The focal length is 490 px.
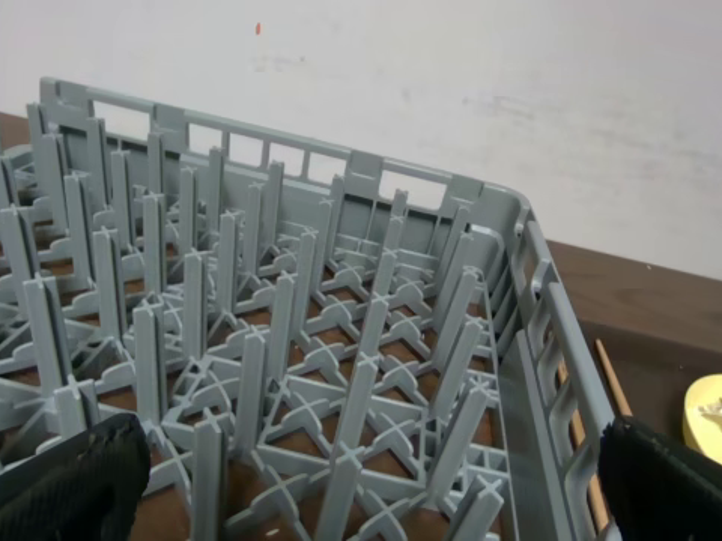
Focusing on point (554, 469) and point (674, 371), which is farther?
point (674, 371)

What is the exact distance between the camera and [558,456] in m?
0.235

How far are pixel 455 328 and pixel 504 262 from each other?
0.101 metres

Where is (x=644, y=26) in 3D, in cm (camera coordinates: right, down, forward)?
(28.8, -24.9, 48.8)

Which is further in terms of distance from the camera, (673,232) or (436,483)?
(673,232)

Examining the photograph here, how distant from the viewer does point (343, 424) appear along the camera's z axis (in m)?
0.245

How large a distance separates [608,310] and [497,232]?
0.513 feet

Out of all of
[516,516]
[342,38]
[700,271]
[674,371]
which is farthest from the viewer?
[700,271]

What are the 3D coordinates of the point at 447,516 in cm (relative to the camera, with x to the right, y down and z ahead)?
(4.6, 13.1, 25.9)

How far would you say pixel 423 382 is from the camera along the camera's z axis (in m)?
0.344

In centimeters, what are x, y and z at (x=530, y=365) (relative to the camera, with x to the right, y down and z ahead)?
(10.5, 5.9, 30.2)

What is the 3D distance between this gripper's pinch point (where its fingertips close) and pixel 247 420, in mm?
177

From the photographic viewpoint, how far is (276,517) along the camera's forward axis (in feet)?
0.800

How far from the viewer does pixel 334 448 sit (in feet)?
0.840

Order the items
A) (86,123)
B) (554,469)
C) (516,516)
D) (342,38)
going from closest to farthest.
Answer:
1. (554,469)
2. (516,516)
3. (86,123)
4. (342,38)

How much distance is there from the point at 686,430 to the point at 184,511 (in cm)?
33.1

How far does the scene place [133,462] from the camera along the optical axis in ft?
0.319

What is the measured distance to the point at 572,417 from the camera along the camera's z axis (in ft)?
0.781

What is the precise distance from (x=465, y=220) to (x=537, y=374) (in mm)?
195

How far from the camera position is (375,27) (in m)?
0.526

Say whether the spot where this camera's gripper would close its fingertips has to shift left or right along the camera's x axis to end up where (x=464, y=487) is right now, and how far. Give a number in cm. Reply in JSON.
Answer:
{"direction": "right", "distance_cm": 5.6}

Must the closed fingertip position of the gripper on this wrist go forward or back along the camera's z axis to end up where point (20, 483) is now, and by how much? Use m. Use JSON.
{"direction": "back", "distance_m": 0.026}

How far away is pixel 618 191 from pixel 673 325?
17.0 centimetres

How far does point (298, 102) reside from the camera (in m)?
0.575

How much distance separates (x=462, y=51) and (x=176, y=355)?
42.4cm

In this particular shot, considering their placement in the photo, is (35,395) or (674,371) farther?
(674,371)

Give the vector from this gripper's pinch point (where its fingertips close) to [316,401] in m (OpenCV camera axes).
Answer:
(-0.027, 0.045, 0.199)
